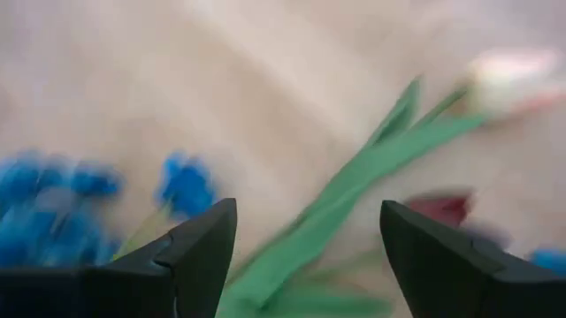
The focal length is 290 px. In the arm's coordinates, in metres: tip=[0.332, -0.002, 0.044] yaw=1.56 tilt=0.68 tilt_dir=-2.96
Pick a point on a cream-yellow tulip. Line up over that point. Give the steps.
Cream-yellow tulip: at (512, 79)
Where the gripper would land: (317, 220)
Gap right in the image ≈ 0.104 m
Gap up in the image ≈ 0.070 m
Image right, in the arm's axes = (cos(yaw), sin(yaw)) = (cos(1.56), sin(1.56)) = (0.011, 1.000)
Image up, in the arm's axes = (-sin(yaw), cos(yaw)) = (-1.000, 0.011)
Move = gap right * image right + gap up * image up = 0.104 * (0.011, 1.000) + 0.070 * (-1.000, 0.011) = (-0.069, 0.105) m
New position = tip + move = (0.332, -0.002) + (-0.069, 0.105) = (0.263, 0.103) m
Length of the move = sqrt((-0.069)^2 + 0.105^2) = 0.126 m
Lined up to begin with (within 0.02 m)? 0.126 >= 0.02, so no
